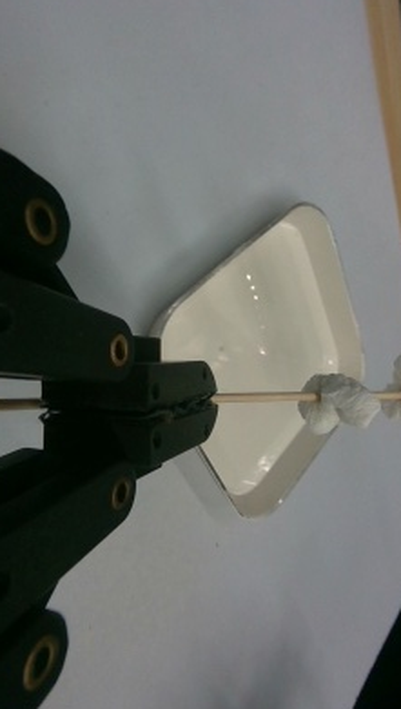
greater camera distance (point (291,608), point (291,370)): point (291,608)
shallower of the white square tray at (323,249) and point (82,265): point (82,265)
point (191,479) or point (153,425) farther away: point (191,479)
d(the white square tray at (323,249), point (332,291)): 0.03 m
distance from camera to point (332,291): 0.27 m
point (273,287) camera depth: 0.24 m
